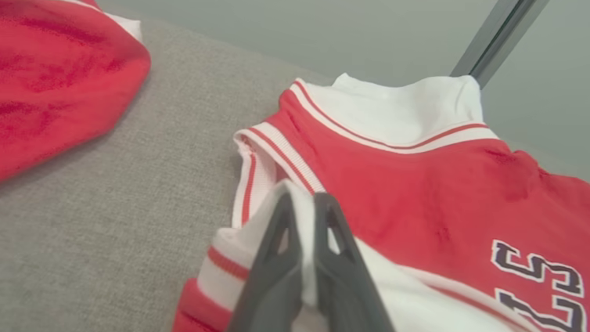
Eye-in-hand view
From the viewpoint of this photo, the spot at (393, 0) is 56.1 centimetres away.
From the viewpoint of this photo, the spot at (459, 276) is 18.4 centimetres away.
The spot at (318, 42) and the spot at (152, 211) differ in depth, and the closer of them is the spot at (152, 211).
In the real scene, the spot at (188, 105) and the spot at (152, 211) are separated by 8.4 centimetres, point to point.
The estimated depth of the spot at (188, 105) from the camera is 23.2 centimetres.
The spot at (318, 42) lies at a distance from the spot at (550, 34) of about 36.5 centimetres.
